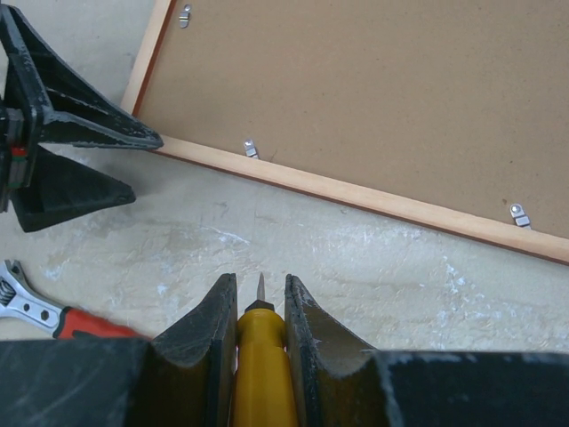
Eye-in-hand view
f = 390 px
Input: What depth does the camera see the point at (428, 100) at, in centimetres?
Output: ~28.8 cm
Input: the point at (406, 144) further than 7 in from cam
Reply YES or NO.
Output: YES
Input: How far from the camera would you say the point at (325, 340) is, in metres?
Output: ~0.083 m
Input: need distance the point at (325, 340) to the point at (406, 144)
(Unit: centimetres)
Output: ~23.2 cm
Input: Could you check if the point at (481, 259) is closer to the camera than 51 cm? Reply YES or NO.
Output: YES
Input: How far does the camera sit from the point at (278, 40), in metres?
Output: ~0.318 m
